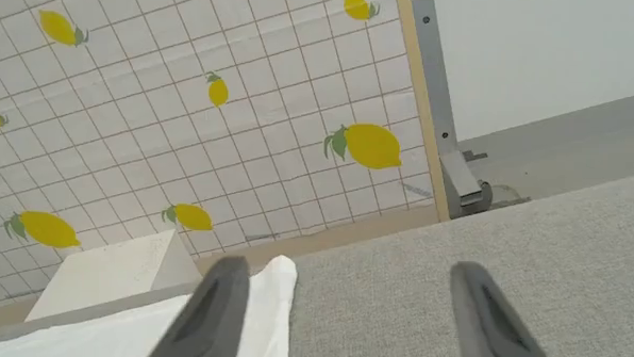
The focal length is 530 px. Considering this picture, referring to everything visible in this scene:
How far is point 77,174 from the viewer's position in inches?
34.69

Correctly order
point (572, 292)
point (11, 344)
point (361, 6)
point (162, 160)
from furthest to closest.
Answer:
point (162, 160) > point (361, 6) > point (11, 344) > point (572, 292)

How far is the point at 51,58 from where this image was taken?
0.786 metres

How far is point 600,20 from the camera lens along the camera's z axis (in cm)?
92.8

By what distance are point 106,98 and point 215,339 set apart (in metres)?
0.802

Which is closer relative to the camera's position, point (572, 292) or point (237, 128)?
point (572, 292)

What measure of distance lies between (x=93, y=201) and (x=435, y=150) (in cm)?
58.6

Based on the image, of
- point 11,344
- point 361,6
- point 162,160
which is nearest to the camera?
point 11,344

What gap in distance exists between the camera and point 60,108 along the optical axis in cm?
82.4

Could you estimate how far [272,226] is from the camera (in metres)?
0.926

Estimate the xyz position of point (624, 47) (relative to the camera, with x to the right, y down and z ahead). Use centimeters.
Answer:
(56.0, -23.7, 94.9)

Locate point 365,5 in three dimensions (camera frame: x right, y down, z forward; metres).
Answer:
(0.068, -0.236, 0.740)

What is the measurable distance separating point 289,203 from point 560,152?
54.8 centimetres

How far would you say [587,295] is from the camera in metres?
0.261

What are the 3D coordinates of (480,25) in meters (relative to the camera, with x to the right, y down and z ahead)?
(0.288, -0.267, 0.934)

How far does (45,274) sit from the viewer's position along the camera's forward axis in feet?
3.261

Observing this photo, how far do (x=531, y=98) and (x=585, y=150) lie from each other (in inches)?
5.90

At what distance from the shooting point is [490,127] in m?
1.027

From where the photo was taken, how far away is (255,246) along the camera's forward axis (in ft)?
3.087

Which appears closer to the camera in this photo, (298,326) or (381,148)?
(298,326)

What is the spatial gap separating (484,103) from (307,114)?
0.384 m

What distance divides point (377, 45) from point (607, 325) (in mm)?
589

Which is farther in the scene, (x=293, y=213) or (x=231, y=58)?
(x=293, y=213)
